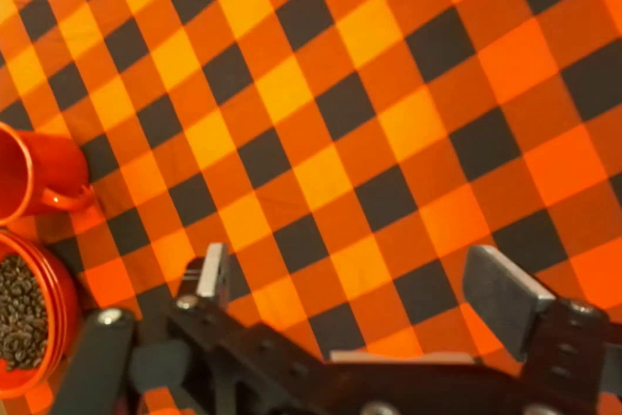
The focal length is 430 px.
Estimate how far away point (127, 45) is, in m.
0.42
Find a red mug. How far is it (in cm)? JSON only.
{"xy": [9, 186], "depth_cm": 43.3}
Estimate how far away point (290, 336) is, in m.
0.39
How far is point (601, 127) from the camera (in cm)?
30.0
